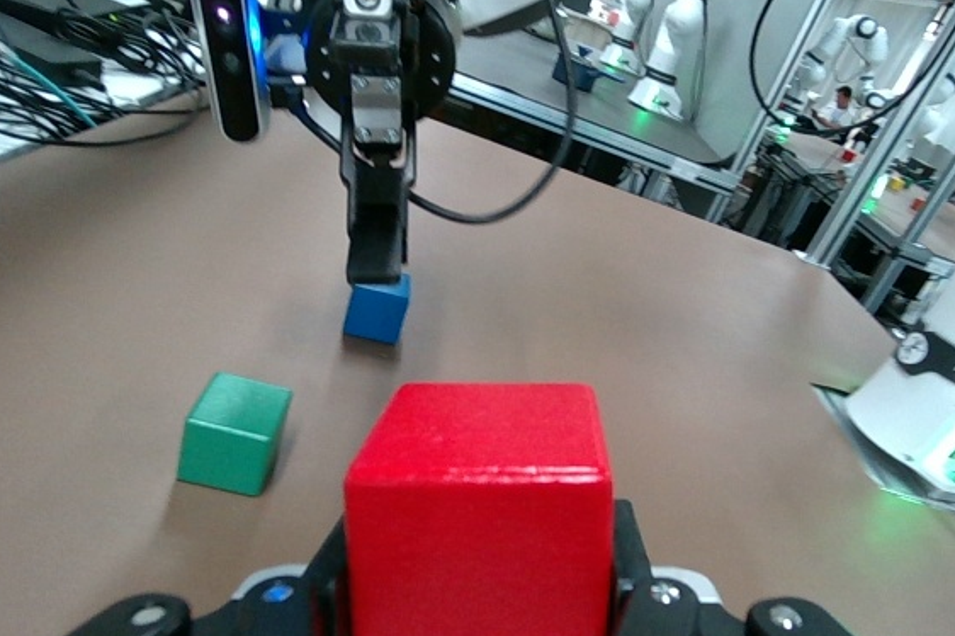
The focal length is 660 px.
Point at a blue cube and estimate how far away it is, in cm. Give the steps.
Location: (378, 312)
Opposite edges: (348, 298), (407, 310)
Size in pixels = sqrt((407 - 348)^2 + (310 - 298)^2) = 60 px
True size ≈ 5.3 cm
Distance from the camera = focal length * true size / size in pixels = 660 * 5.3 / 60 = 58.3 cm
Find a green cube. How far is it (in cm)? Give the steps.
Location: (235, 434)
Opposite edges: (218, 489), (246, 379)
Size in pixels = sqrt((246 - 218)^2 + (489 - 379)^2) = 114 px
True size ≈ 6.9 cm
Distance from the camera = focal length * true size / size in pixels = 660 * 6.9 / 114 = 39.9 cm
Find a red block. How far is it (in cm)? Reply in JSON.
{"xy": [480, 526], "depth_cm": 12.1}
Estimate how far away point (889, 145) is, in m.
1.41
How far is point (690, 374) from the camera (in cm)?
79.3
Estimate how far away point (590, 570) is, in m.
0.12
